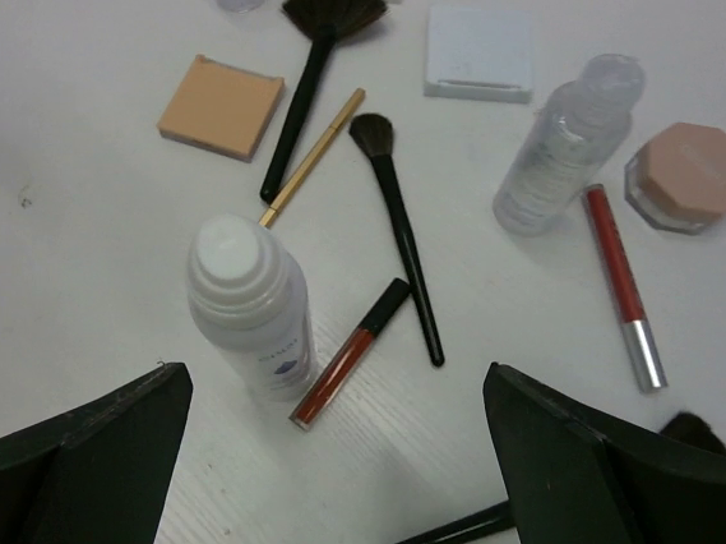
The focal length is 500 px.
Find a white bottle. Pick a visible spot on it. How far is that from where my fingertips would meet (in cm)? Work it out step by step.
Where the fingertips would meet: pixel (333, 375), depth ≈ 14.9 cm
White bottle: pixel (583, 124), depth ≈ 22.8 cm
Ahead = object depth - fingertip depth = 22.8 - 14.9 = 7.9 cm
Right of the fingertips ≈ 11.4 cm
Down from the fingertips ≈ -10.3 cm
Distance = √(ahead² + right² + down²) = √(7.9² + 11.4² + (-10.3)²) = 17.3 cm
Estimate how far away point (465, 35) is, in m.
0.358
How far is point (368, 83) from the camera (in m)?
0.357
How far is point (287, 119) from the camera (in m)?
0.334
